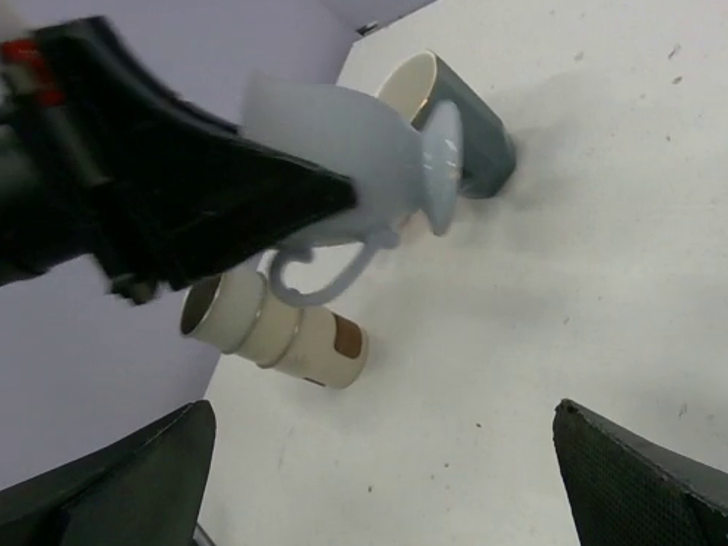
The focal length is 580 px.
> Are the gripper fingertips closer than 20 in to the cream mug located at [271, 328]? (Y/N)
Y
